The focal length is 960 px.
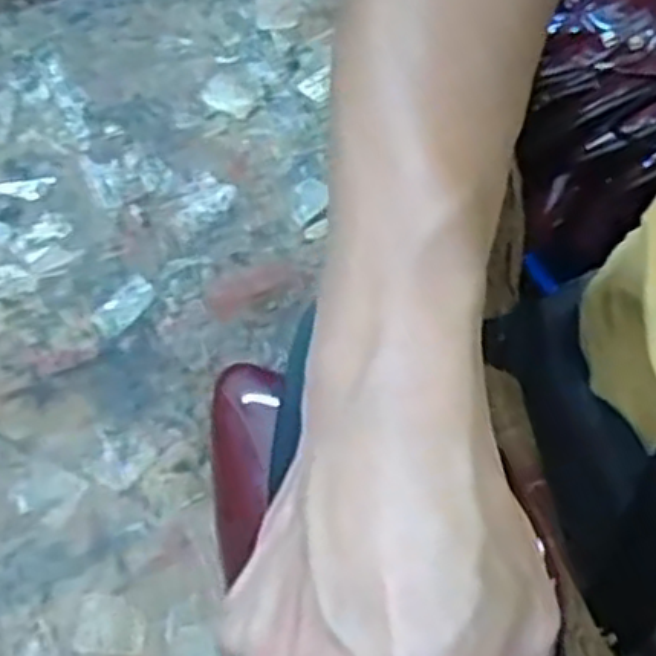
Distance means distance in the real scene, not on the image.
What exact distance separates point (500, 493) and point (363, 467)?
0.042 m

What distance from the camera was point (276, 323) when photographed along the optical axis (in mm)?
429

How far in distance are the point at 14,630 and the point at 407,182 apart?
0.244 metres

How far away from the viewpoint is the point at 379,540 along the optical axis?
0.278 m

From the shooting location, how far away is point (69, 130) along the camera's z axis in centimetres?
46.8

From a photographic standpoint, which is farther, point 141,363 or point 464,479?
point 141,363

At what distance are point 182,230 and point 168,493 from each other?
0.377 ft

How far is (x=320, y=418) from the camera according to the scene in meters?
0.300

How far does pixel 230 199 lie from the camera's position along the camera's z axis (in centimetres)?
44.2

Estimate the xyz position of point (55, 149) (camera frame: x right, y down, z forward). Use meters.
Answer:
(-0.131, -0.087, 0.465)

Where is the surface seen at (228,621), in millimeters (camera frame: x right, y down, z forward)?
(-30, 88, 307)

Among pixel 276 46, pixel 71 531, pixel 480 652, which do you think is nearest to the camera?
pixel 480 652

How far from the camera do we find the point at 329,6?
47.9 centimetres

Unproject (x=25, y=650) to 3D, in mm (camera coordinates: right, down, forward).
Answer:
(-118, 124, 402)

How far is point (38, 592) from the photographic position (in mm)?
408

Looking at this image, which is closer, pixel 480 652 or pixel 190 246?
pixel 480 652

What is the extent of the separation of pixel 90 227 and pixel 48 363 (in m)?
0.065

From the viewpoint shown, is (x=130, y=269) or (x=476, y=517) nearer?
(x=476, y=517)

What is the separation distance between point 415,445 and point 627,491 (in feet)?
0.839

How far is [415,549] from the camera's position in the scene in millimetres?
275

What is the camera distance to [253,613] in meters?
0.298

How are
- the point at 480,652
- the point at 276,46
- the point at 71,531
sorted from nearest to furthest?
the point at 480,652 → the point at 71,531 → the point at 276,46

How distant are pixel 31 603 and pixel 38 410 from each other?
76 mm
